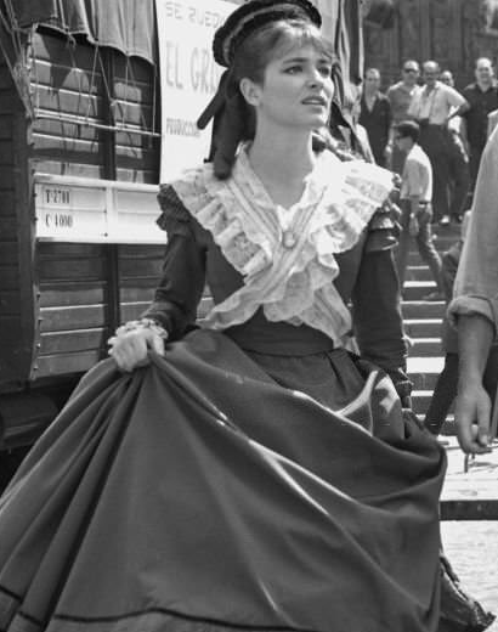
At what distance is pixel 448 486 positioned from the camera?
40.8ft

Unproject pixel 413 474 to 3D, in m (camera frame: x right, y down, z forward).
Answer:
(0.37, 0.35, 4.52)

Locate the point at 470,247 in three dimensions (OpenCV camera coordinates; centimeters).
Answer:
(54, -17, 493)

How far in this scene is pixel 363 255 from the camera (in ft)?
15.9

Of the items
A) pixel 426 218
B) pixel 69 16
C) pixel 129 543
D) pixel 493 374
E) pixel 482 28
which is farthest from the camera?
pixel 482 28

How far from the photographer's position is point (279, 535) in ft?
13.8

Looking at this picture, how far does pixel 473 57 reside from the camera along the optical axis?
27677 millimetres

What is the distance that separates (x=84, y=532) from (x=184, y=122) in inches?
234

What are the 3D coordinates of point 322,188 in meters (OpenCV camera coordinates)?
(0.18, -0.30, 4.85)

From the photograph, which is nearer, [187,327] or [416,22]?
[187,327]

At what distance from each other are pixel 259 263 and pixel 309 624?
0.93 m

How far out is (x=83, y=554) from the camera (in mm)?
4226

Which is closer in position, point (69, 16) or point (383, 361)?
point (383, 361)

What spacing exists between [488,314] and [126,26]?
485cm

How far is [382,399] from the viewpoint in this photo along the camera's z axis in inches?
186

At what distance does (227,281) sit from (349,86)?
7933 mm

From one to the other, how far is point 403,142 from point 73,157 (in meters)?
10.7

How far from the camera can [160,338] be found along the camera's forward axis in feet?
14.9

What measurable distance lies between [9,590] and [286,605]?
24.3 inches

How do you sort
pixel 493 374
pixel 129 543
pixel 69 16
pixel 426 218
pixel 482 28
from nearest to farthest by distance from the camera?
pixel 129 543, pixel 69 16, pixel 493 374, pixel 426 218, pixel 482 28

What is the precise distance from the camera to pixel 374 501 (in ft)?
14.5

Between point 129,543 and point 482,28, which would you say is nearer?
point 129,543

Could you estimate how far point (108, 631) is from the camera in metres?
4.13
